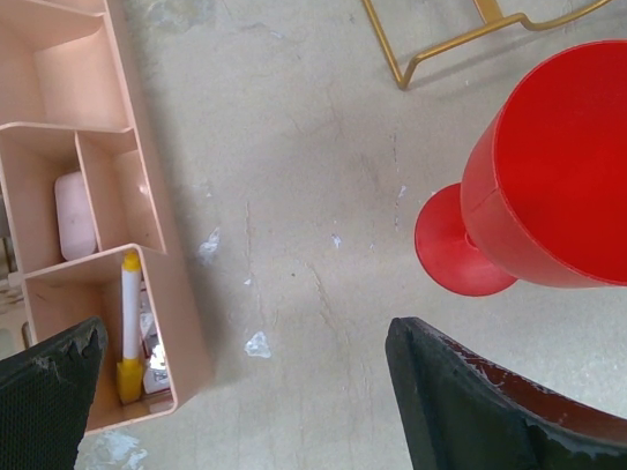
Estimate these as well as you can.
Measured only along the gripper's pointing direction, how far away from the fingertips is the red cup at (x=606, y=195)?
Counting only the direction the gripper points, the red cup at (x=606, y=195) is ahead of the jaw tips by 3.2 inches.
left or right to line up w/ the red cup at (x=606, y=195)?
With respect to the fingers, the red cup at (x=606, y=195) is located on the right.
